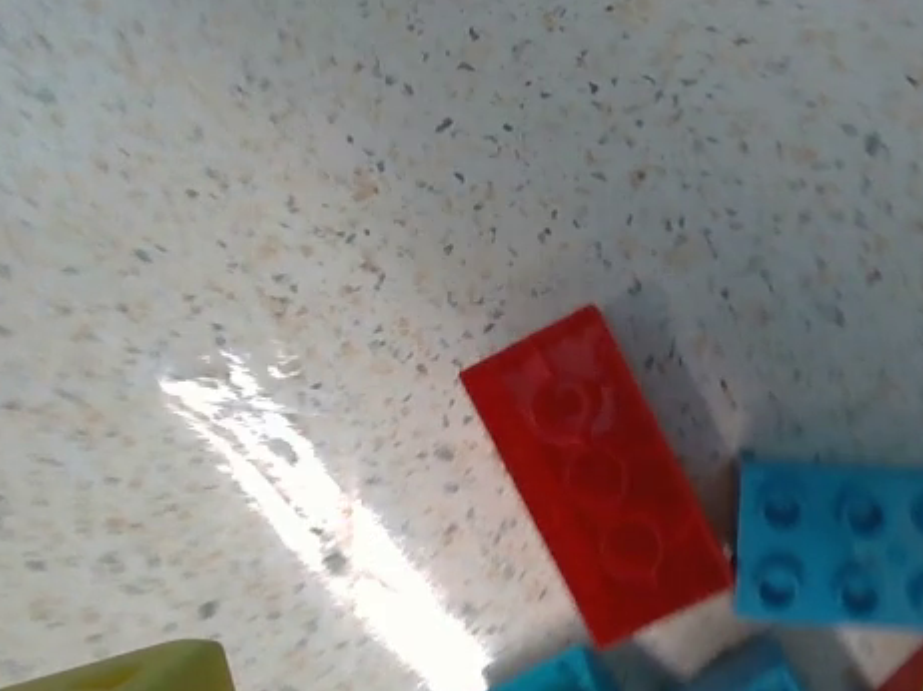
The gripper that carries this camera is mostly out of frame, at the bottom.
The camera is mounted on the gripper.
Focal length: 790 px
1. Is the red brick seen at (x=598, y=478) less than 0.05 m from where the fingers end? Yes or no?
no
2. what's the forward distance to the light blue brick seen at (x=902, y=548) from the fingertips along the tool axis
5.7 cm
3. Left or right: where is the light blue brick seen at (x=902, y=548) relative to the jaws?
right
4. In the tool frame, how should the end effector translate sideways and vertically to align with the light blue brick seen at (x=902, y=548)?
6.5 cm to the right and 2.5 cm down
